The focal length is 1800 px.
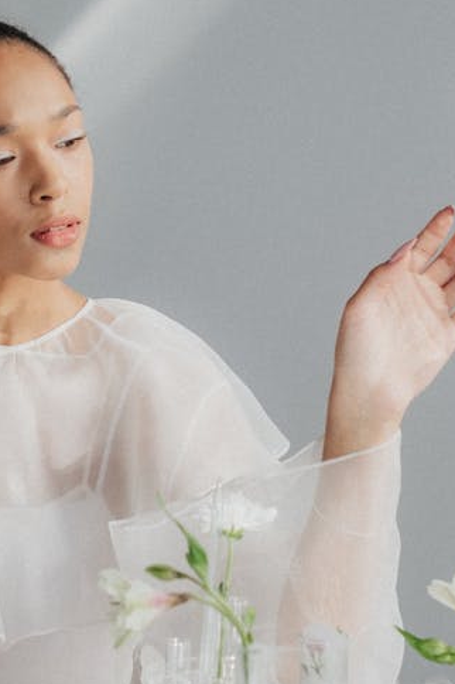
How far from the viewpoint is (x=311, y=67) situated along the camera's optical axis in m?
2.82

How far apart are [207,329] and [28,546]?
0.86 m

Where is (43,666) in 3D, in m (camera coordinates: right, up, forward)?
(-0.21, -0.37, 2.11)

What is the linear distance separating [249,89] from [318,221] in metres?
0.24

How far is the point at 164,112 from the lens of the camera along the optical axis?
2877 mm

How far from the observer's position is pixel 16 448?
6.95 ft

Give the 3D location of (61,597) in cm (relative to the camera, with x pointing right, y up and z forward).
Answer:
(-19, -29, 207)

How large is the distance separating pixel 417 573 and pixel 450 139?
677mm

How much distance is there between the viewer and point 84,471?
2.11 m

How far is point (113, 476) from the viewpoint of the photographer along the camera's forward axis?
2.10m

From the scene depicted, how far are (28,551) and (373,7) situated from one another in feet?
3.71

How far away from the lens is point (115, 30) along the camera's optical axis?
2.89m

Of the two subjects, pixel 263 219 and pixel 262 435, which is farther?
pixel 263 219

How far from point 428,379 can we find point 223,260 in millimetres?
1234

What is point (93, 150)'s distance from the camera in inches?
115

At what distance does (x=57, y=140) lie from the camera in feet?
6.95

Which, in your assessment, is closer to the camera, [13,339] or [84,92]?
[13,339]

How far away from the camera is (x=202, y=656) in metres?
1.40

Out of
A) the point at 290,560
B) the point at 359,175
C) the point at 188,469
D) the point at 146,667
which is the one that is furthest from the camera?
the point at 359,175

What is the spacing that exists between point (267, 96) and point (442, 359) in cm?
123

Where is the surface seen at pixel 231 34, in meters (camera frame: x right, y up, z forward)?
(0.01, 0.49, 2.85)

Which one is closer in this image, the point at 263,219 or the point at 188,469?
the point at 188,469

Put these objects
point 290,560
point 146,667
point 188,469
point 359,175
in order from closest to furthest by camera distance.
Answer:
point 146,667 < point 290,560 < point 188,469 < point 359,175
